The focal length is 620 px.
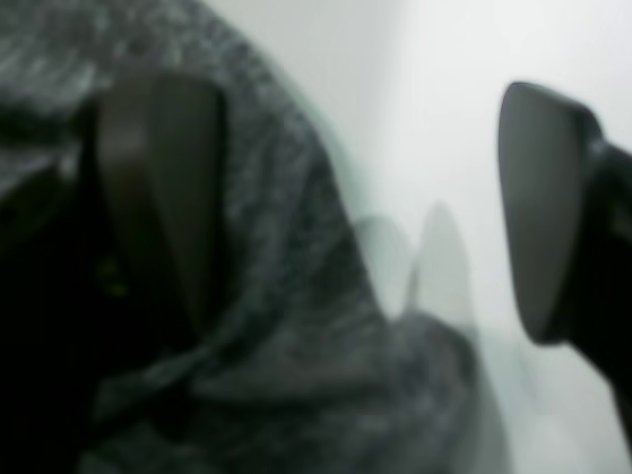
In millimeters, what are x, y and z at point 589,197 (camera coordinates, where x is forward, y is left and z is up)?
(77, -35, 5)

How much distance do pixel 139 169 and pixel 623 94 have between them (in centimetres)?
12.3

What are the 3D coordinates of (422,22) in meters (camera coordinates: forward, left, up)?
(0.134, -0.024, 0.048)

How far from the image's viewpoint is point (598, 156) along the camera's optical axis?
0.251 feet

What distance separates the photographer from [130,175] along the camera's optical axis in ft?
0.260

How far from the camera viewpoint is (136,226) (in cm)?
8.2

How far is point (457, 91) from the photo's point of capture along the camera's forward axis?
0.134 m

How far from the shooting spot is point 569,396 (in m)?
0.131

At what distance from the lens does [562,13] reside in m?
0.146

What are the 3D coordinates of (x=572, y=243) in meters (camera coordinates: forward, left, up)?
(0.080, -0.034, -0.001)

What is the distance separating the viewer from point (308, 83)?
0.124 meters

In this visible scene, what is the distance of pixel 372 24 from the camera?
13.0 centimetres

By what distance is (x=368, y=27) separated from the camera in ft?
0.427
